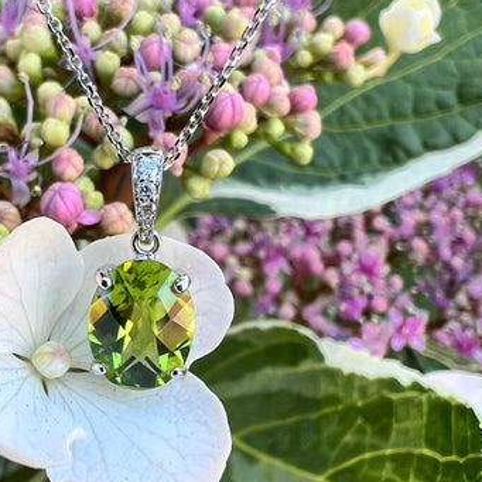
Ignore everything else; how wide is the pendant at column 142, row 300? In inches, please.
0.3 inches.

Determine the length of the pendant at column 142, row 300. In inches, please.
0.7 inches.

Camera-to-white petal at column 146, row 440 range?
Options: 8.5 inches | 4.0 inches
4.0 inches

Estimate the distance between the camera and the white hydrangea flower at column 57, row 382.
Options: 8.2 inches | 4.2 inches
4.2 inches

